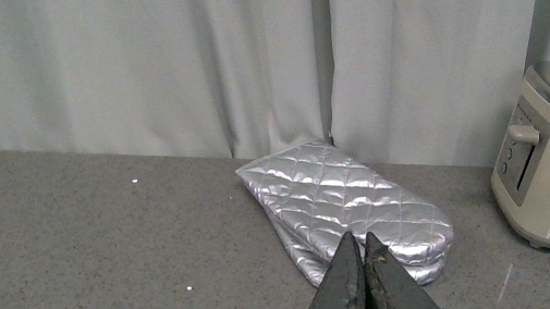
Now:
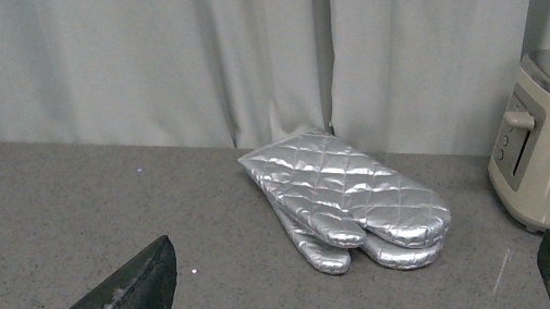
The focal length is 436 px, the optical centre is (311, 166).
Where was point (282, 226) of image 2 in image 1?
[280, 241]
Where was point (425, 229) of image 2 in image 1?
[427, 246]
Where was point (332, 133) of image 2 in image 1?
[332, 143]
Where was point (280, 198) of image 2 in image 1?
[278, 212]
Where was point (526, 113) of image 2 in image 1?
[531, 127]
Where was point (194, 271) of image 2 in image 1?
[189, 288]
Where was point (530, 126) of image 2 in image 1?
[535, 141]
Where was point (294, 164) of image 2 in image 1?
[293, 176]
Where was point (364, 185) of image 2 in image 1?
[364, 199]
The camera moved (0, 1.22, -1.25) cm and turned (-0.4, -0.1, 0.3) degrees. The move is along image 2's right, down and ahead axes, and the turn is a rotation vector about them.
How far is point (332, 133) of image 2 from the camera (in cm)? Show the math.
Same point in image 1: (332, 143)
Lens distortion: small
Without the rotation = (332, 143) rotated by (0.4, 0.1, -0.3) degrees = (333, 140)
Parallax in y = 140 - 133 = 7 px, too small to triangulate
Depth by eye ~ 67.6 cm
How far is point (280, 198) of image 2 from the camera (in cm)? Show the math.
Same point in image 1: (278, 212)
Lens distortion: small
Without the rotation = (278, 212) rotated by (0.4, 0.1, -0.3) degrees = (279, 209)
Parallax in y = 209 - 198 = 11 px
Pixels from centre = 209 - 166 = 43 px
Depth = (focal length * move down - pixels from centre * move ahead) / parallax = (436 * 1.22 - 43 * (-1.25)) / 11 = (531.92 - (-53.75)) / 11 = 585.67 / 11 = 53.2 cm
